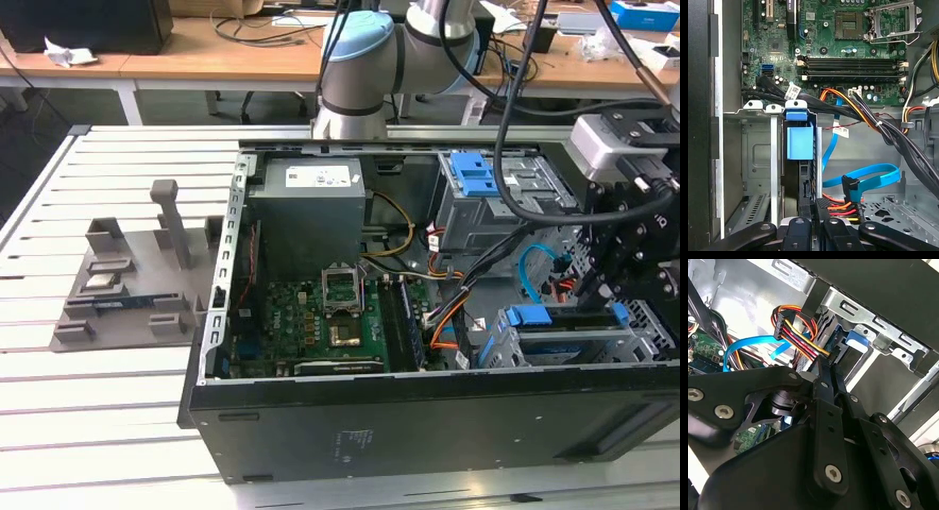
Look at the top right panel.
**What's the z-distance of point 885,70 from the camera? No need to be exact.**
roughly 31 cm

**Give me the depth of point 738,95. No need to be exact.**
roughly 28 cm

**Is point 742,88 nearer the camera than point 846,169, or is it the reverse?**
point 742,88

